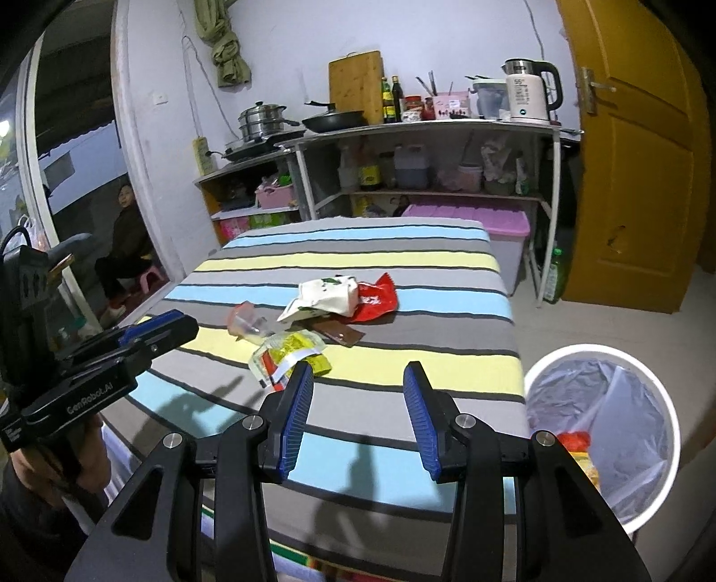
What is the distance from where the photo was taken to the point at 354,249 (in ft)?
1.535

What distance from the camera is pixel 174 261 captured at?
51.83 inches

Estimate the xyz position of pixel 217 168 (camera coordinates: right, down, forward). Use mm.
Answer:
(-829, -789, 1360)

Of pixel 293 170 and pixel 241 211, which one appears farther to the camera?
pixel 241 211

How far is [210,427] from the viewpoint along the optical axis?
21.5 cm

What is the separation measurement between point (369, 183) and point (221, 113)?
110.5 centimetres

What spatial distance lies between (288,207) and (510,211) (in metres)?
0.998

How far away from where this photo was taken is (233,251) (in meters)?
0.579

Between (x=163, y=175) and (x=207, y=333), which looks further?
(x=163, y=175)

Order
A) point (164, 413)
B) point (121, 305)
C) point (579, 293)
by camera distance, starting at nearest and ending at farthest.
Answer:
point (164, 413) → point (579, 293) → point (121, 305)

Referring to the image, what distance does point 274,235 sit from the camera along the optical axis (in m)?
0.602

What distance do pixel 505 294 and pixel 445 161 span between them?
114.3cm

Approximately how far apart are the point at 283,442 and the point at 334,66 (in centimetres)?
163.2

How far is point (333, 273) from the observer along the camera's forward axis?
0.414 m

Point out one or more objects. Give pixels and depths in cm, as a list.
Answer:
- person (127, 251): 154.9 cm
- white bin (582, 349): 25.2 cm
- yellow packet (291, 353): 24.1 cm
- pink-lidded box (492, 225): 94.0 cm

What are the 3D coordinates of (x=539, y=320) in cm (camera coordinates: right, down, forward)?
(73.6, 7.9, 92.9)

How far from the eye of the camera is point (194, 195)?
4.287 feet

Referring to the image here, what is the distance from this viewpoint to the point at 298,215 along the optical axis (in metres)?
1.274
